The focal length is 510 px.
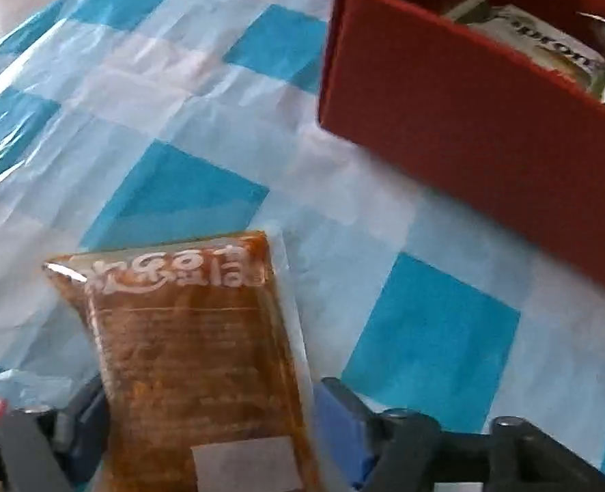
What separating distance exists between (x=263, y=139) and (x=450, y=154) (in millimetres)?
77

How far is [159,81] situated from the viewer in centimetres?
22.3

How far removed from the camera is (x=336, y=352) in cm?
17.1

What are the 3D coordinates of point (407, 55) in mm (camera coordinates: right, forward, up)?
(36, 160, 63)

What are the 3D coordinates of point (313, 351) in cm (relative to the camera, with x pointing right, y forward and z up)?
(0.4, 17.0, -3.5)

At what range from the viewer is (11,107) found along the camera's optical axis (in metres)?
0.22

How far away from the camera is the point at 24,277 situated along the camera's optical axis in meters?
0.17

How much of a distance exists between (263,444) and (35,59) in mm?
227

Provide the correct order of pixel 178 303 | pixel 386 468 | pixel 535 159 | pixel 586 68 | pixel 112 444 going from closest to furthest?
pixel 386 468
pixel 112 444
pixel 178 303
pixel 535 159
pixel 586 68

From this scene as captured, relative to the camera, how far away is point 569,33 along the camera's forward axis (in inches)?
10.65

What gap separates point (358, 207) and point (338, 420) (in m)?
0.10

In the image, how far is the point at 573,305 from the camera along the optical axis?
186 mm

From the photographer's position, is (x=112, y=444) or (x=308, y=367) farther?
(x=308, y=367)

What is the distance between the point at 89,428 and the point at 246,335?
54 mm

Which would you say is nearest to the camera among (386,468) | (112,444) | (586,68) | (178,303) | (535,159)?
(386,468)

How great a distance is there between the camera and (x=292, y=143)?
0.689 feet

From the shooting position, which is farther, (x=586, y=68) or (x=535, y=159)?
(x=586, y=68)

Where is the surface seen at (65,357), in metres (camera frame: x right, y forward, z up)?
(-0.082, 0.162, -0.039)

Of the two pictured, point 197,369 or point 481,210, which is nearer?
point 197,369

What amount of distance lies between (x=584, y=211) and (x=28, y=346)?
0.21 metres

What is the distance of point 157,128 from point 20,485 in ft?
0.57

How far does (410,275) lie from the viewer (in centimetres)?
18.6

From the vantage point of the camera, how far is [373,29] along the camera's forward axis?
158 millimetres
